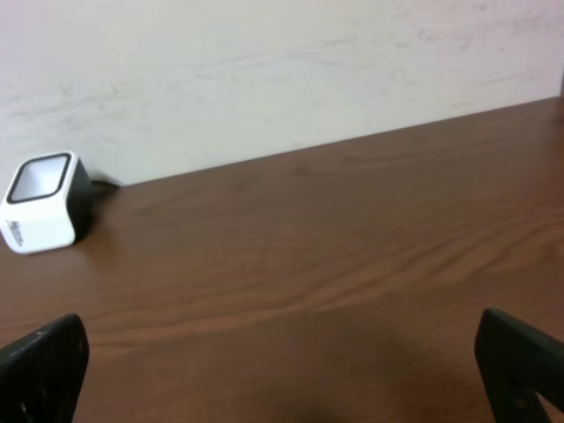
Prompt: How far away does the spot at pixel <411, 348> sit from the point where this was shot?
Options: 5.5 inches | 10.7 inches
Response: 10.7 inches

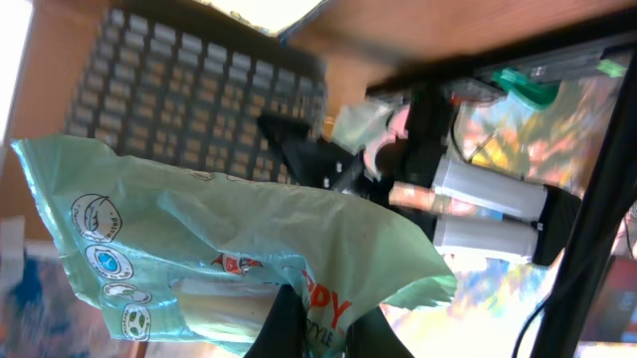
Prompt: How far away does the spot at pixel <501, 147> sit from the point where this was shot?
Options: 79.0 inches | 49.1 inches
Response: 49.1 inches

